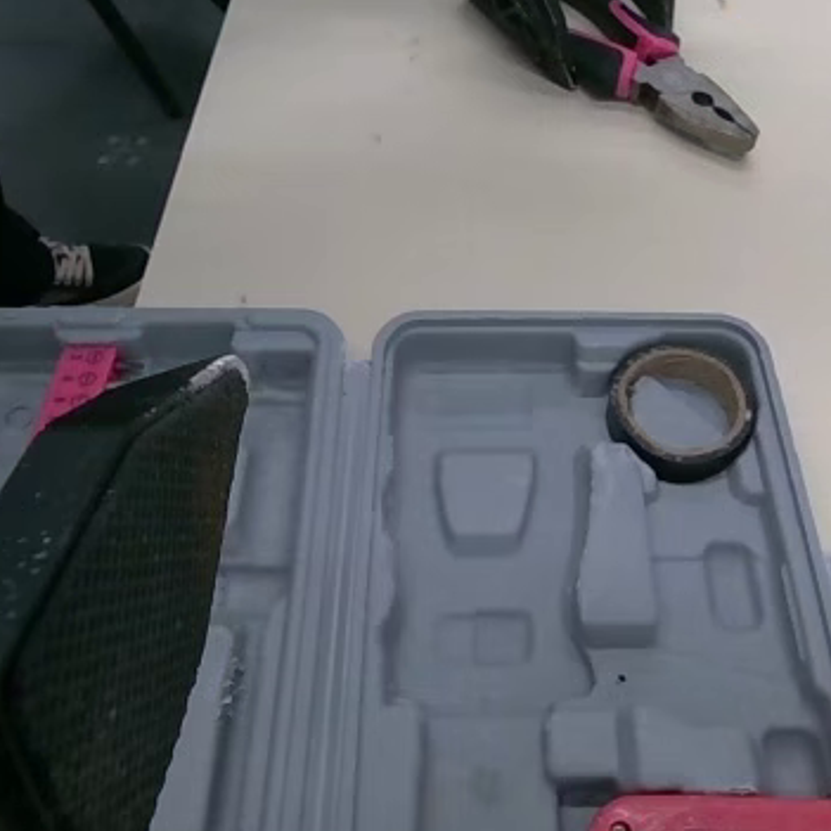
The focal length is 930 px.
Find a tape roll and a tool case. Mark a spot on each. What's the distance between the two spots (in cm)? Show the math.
Tape roll: pixel (666, 363), depth ≈ 27.8 cm
Tool case: pixel (486, 630), depth ≈ 23.8 cm
Offset in the image plane ≈ 8.6 cm
Depth offset = 27.8 − 23.8 = 4.0 cm
Distance = √(offset in the image plane² + depth offset²) = √(8.6² + 4.0²) = 9.5 cm
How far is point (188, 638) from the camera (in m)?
0.081
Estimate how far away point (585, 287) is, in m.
0.314
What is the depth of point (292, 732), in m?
0.205
